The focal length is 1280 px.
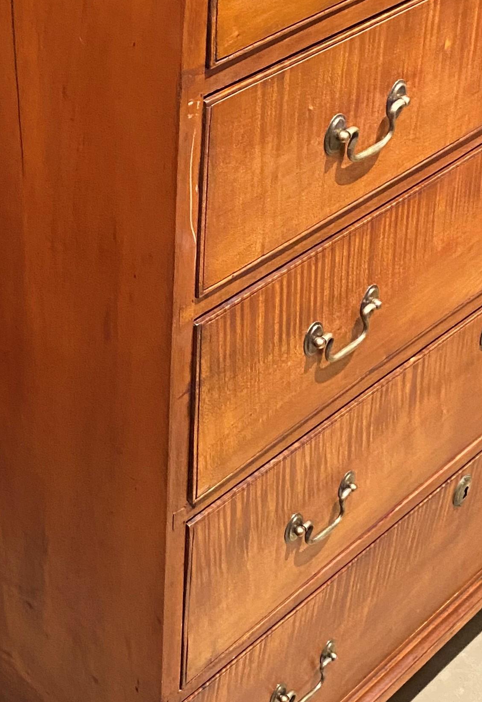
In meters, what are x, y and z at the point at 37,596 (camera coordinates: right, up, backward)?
(-0.21, -0.24, -1.33)

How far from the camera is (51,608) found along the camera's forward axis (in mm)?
1318

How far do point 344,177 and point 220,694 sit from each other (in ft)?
1.83

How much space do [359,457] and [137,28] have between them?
0.60 metres

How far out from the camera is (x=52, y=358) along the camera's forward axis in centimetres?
112

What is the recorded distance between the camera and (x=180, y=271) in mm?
940

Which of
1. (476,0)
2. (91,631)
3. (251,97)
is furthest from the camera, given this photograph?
(91,631)

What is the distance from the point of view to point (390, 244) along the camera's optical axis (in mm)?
1161

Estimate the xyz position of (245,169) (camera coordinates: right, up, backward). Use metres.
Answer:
(0.00, 0.13, -0.94)

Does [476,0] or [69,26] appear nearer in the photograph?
[69,26]

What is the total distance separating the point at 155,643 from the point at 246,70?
1.80 ft

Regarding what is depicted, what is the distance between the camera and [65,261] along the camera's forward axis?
40.9 inches

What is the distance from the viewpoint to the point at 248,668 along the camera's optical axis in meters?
1.33

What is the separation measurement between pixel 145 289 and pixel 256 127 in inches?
5.9

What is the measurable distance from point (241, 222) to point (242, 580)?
413mm

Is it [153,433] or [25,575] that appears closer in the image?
[153,433]

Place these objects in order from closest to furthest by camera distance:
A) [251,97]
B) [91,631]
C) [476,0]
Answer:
[251,97] → [476,0] → [91,631]

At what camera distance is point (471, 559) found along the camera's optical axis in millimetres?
1692

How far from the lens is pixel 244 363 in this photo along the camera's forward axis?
106 cm

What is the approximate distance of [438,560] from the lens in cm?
161

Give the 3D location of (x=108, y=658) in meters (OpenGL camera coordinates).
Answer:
(-0.13, -0.29, -1.27)

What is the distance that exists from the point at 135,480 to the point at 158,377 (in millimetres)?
126

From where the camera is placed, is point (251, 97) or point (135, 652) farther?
point (135, 652)
